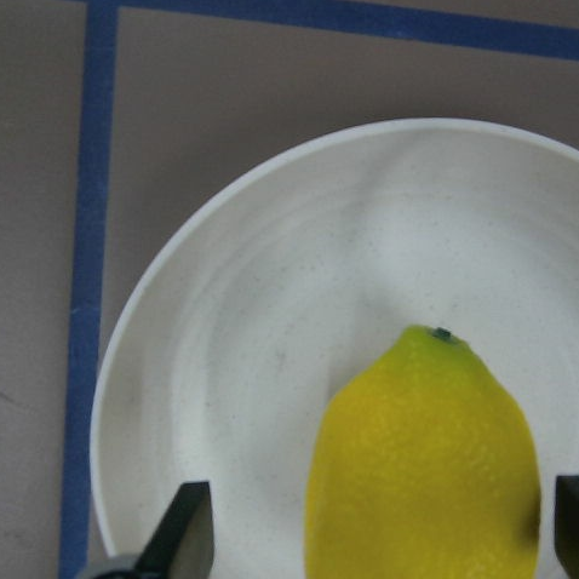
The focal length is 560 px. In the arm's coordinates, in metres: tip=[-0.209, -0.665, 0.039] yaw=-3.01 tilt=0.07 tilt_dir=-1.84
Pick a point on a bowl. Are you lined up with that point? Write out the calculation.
Bowl: pixel (489, 233)
Where the gripper would land: (379, 491)
Error right in the picture: about 0.039 m
Error up in the picture: about 0.074 m
Picture right, in the arm's axes = (cos(yaw), sin(yaw)) = (cos(-3.01), sin(-3.01)) = (-0.991, -0.131)
Picture up, in the arm's axes = (-sin(yaw), cos(yaw)) = (0.131, -0.991)
Move = error right * picture right + error up * picture up = 0.039 * (-0.991, -0.131) + 0.074 * (0.131, -0.991) = (-0.029, -0.078) m
New position = tip + move = (-0.209, -0.665) + (-0.029, -0.078) = (-0.238, -0.743) m
Distance to move = sqrt((-0.029)^2 + (-0.078)^2) = 0.083 m
Lined up (within 0.02 m)? 0.083 >= 0.02, so no
